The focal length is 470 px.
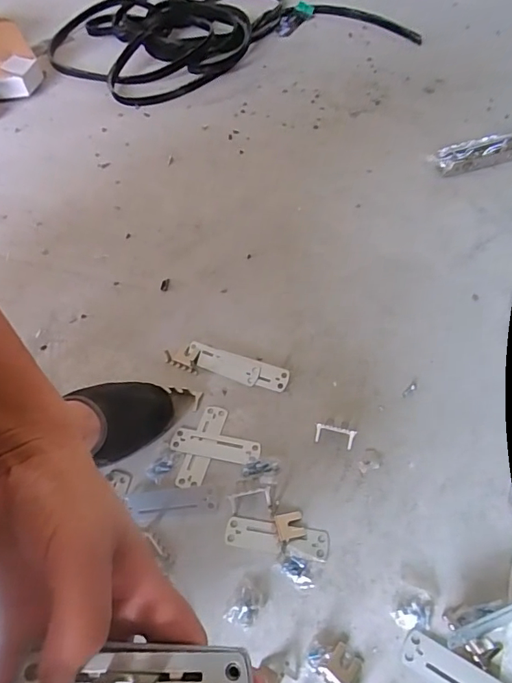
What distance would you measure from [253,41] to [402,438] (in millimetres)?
1057

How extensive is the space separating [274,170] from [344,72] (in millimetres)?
354

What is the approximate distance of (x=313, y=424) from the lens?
0.49 metres

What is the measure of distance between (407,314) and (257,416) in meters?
0.23

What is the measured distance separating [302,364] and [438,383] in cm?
15.5

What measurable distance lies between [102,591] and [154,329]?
42.8cm

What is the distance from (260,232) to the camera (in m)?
0.70

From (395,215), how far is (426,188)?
0.269ft

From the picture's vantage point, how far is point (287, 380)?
1.740ft

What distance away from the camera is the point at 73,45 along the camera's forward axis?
1.23m

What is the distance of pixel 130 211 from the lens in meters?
0.76

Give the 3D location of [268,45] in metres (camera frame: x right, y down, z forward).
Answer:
(0.032, -0.705, 1.122)

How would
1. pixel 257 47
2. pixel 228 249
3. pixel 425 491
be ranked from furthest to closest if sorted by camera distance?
pixel 257 47, pixel 228 249, pixel 425 491

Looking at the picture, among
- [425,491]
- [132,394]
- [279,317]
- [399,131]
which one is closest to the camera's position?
[425,491]

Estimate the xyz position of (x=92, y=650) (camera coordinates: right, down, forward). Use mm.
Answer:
(-65, 122, 183)

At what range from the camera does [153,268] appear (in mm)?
662

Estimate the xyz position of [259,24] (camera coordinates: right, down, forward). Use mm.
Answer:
(9, -771, 1148)

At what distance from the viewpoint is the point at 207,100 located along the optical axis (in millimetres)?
955

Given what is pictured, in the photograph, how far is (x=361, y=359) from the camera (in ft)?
1.80

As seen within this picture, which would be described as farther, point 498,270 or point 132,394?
point 498,270

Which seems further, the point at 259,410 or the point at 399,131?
the point at 399,131

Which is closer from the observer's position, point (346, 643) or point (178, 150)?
point (346, 643)

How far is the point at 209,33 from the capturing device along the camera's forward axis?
105.9 cm
